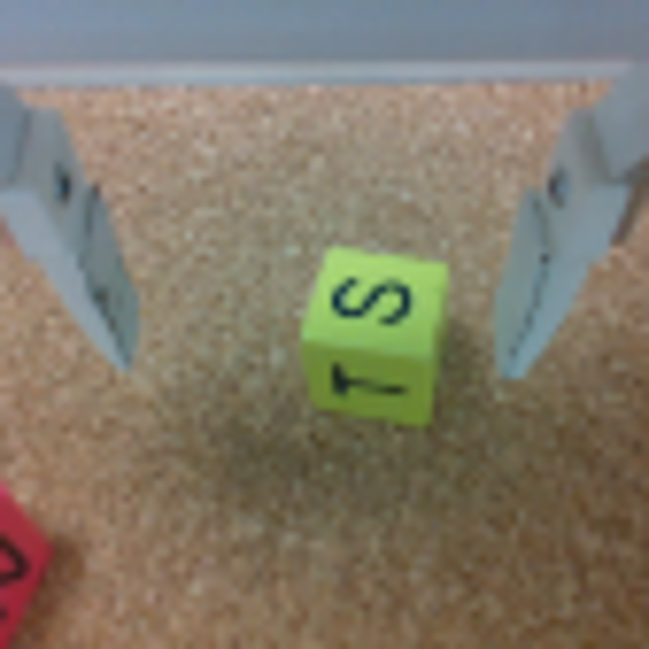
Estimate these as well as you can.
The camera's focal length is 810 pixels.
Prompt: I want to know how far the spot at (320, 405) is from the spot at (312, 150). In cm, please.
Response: 11.6 centimetres.

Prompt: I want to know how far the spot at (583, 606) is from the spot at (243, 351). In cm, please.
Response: 12.2 centimetres.

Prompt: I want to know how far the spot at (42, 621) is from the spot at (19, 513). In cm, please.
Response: 3.0 centimetres.

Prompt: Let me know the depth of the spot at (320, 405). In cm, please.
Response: 24.1 centimetres.

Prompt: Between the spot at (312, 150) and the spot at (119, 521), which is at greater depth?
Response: The spot at (312, 150).

